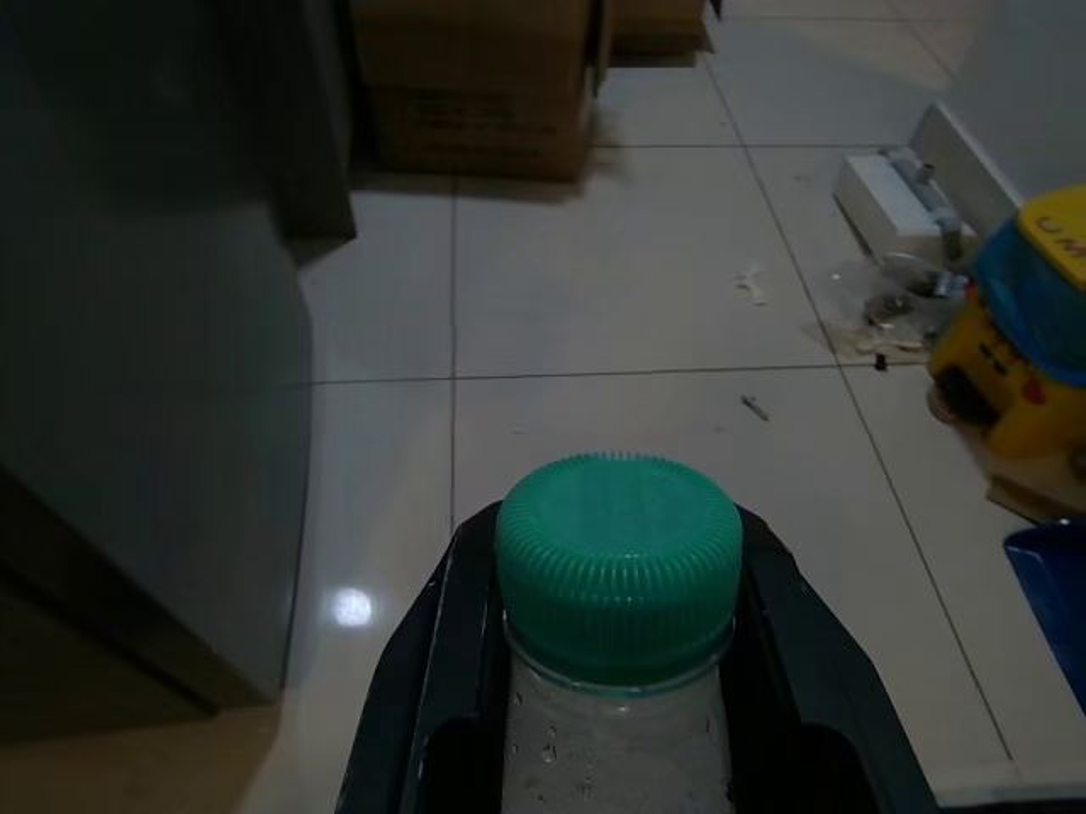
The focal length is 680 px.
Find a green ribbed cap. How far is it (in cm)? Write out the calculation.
Location: (620, 546)
Edges: (498, 570), (738, 570)
Size in pixels = 738 - 498 = 240 px
Physical size ~ 2.4 cm
Distance from the camera = focal length * physical size / size in pixels = 680 * 2.4 / 240 = 6.8 cm
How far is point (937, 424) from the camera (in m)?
0.861
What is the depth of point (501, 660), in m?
0.073
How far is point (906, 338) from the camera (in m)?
0.919
